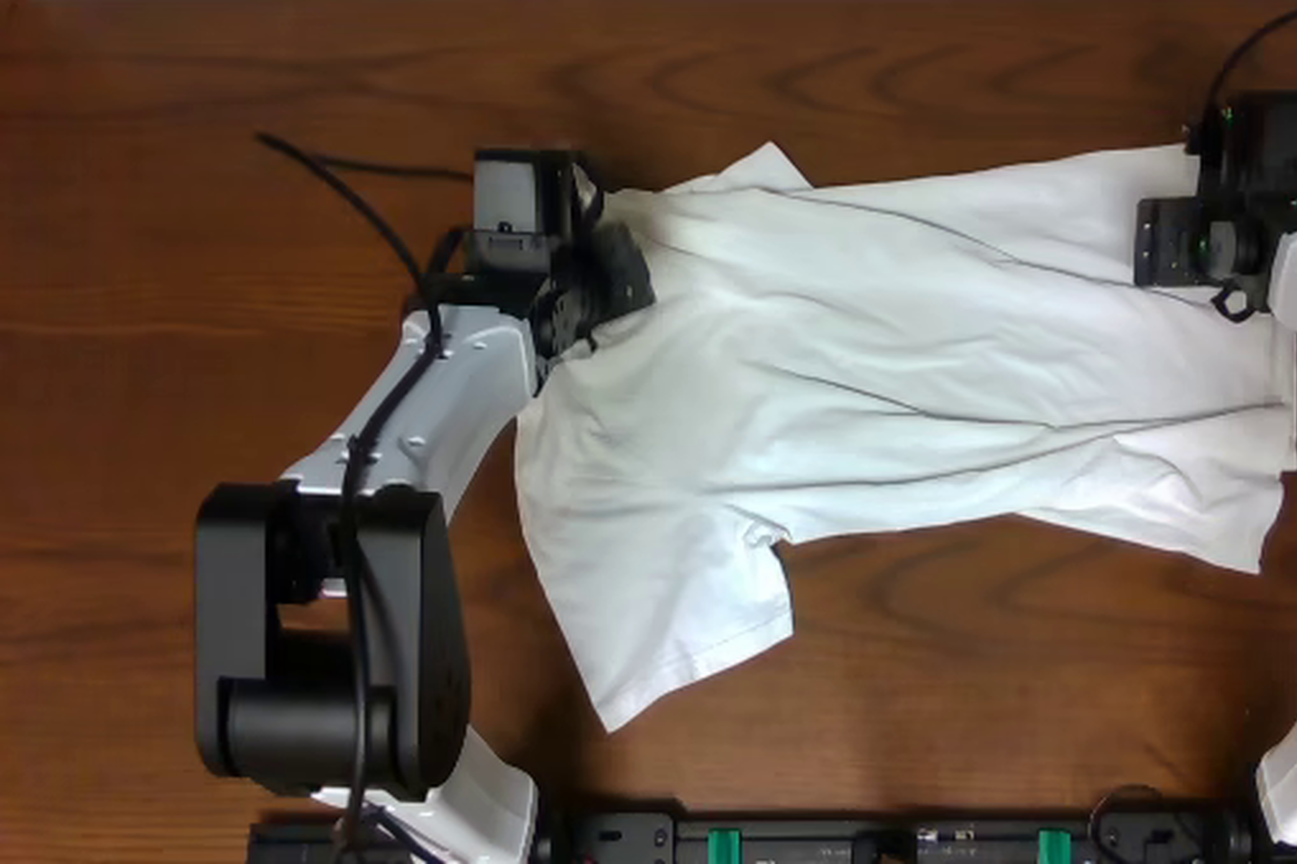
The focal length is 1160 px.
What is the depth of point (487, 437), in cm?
59.5
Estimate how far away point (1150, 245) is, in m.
0.889
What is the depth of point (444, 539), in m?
0.479
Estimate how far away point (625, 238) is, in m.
0.807
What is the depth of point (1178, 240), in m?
0.868
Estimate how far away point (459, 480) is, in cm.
55.5
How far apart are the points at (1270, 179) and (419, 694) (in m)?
0.585
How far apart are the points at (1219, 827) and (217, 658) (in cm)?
57.8
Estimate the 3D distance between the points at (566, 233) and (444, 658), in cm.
32.1
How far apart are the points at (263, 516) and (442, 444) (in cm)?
8.9
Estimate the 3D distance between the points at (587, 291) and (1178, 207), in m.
0.437
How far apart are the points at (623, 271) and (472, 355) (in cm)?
24.2
